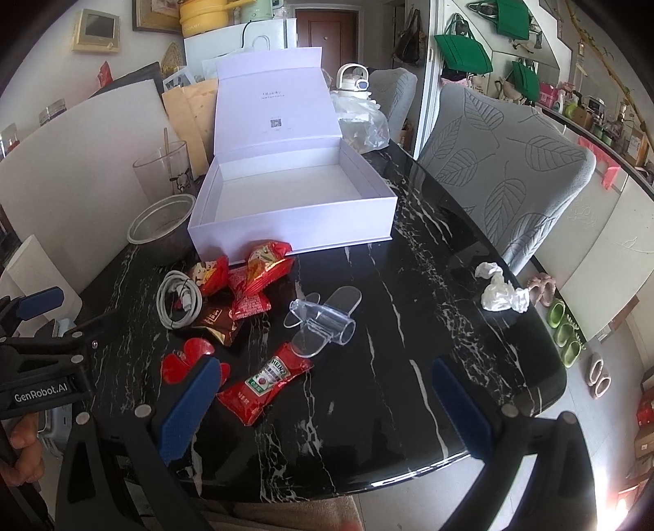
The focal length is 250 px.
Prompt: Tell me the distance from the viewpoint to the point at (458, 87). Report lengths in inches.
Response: roughly 16.5 in

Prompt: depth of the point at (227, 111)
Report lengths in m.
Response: roughly 0.362 m

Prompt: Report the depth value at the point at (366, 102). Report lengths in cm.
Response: roughly 42.5 cm

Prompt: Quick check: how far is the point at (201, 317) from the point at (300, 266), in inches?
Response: roughly 4.5 in

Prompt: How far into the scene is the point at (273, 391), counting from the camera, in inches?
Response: roughly 6.8 in

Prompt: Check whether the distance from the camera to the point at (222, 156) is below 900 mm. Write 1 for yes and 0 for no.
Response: 1

